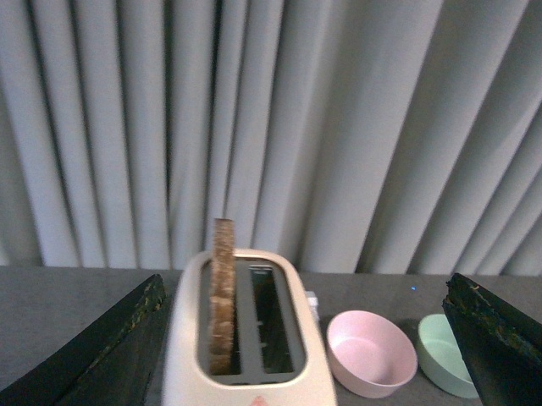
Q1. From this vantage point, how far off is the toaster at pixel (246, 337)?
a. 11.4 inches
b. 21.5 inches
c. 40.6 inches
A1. a

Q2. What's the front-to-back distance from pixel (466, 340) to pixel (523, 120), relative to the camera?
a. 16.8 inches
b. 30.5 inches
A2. a

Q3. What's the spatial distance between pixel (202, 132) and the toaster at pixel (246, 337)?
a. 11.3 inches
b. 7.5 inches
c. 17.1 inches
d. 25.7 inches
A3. a

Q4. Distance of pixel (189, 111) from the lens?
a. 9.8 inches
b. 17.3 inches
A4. b

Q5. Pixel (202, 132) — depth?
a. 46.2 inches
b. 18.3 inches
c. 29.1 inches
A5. b

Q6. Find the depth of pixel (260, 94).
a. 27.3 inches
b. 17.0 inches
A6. b

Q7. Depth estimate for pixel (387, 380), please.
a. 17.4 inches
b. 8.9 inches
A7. a

